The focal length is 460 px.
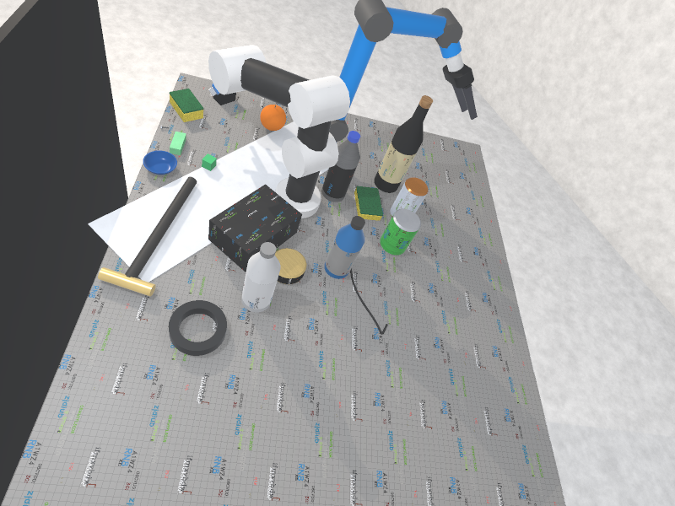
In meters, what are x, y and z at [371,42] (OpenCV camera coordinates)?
(0.078, -0.482, 1.043)

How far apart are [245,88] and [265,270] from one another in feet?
1.422

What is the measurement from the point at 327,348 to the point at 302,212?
1.191ft

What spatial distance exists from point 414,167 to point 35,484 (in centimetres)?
119.9

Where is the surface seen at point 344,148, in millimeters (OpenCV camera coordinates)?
(18, -261, 1131)

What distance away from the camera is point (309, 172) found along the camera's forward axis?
3.478ft

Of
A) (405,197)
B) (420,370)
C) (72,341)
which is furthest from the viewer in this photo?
(405,197)

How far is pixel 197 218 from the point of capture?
1.105 metres

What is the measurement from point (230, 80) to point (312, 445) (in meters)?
0.782

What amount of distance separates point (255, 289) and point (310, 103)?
1.299ft

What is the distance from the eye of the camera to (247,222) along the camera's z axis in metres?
1.043

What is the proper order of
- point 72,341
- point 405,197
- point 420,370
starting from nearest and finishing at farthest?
point 72,341 < point 420,370 < point 405,197

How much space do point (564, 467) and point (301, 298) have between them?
158.1 cm

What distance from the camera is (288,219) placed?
107.9 centimetres

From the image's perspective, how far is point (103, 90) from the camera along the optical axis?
1.411 metres

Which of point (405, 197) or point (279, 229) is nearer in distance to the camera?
point (279, 229)

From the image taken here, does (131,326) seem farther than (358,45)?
No

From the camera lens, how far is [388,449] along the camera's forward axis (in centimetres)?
90.5

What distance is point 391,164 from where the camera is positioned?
4.119ft

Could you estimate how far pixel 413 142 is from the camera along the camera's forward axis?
3.897 ft

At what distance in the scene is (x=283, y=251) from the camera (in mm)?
1074

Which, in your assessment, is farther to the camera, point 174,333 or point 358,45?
point 358,45

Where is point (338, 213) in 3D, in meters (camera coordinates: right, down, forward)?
(0.003, -0.107, 1.237)
